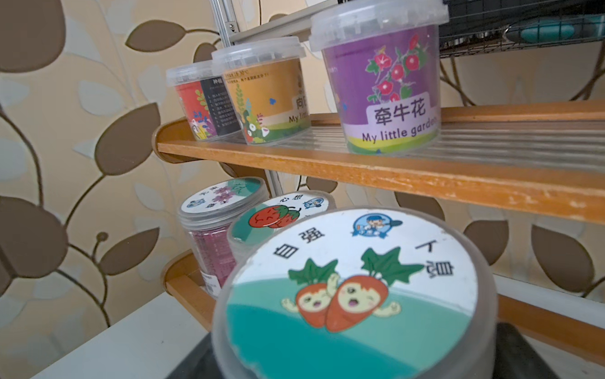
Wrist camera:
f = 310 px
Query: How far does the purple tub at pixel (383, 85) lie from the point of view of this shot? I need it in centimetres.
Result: 13.3
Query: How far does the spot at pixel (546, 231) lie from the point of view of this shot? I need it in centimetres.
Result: 36.9
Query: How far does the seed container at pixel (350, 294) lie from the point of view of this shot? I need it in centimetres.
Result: 8.6
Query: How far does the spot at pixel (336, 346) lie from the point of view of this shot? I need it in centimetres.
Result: 7.3
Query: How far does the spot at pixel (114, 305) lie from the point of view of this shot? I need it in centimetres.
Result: 68.0
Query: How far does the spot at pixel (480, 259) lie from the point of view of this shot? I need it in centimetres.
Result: 8.5
